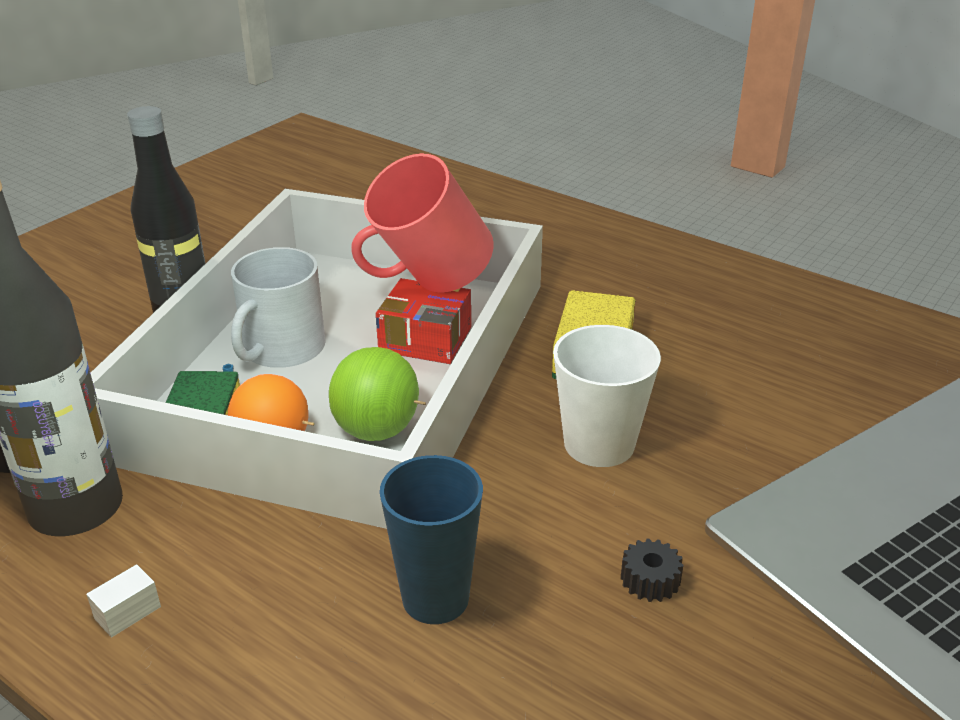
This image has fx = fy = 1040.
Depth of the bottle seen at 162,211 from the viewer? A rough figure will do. 97 centimetres
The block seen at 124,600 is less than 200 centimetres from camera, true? yes
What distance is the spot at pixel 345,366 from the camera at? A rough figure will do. 88 centimetres
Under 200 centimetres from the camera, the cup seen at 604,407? yes
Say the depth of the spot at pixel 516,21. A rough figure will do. 429 centimetres
